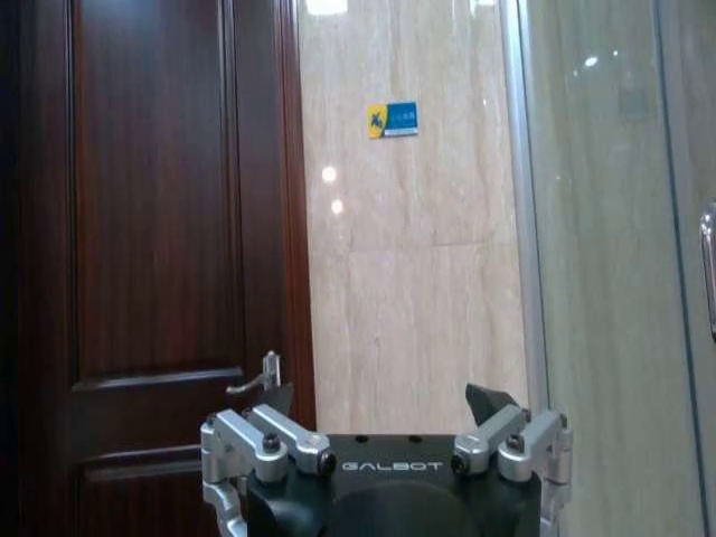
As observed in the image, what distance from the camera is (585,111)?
68.9 cm

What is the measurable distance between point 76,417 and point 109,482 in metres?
0.148

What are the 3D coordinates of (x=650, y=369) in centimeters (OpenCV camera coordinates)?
(44.0, 10.9, 54.4)

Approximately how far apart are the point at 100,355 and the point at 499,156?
107.4cm

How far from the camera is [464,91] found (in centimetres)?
88.6

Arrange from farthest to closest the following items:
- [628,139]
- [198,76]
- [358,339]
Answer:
1. [198,76]
2. [358,339]
3. [628,139]

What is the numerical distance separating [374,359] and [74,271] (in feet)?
2.597

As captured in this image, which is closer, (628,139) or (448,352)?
(628,139)

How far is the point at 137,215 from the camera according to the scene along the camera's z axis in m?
0.946

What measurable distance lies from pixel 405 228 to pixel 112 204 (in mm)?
762

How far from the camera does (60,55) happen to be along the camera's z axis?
0.965 m

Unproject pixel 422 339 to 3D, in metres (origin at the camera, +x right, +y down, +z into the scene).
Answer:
(0.147, 0.116, 0.852)

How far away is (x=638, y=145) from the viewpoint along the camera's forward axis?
0.564 metres

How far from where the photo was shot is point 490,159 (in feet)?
2.894

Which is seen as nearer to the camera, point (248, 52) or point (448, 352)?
point (448, 352)

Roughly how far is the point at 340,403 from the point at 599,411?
1.688ft

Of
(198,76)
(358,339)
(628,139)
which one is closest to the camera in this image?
(628,139)

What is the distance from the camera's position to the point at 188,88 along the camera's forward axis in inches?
38.10

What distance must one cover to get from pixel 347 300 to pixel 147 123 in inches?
25.41

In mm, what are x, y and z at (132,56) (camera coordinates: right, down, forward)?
(-610, -437, 971)

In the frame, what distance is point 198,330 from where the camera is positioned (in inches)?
36.79

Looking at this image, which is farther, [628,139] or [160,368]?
[160,368]

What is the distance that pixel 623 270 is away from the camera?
598mm
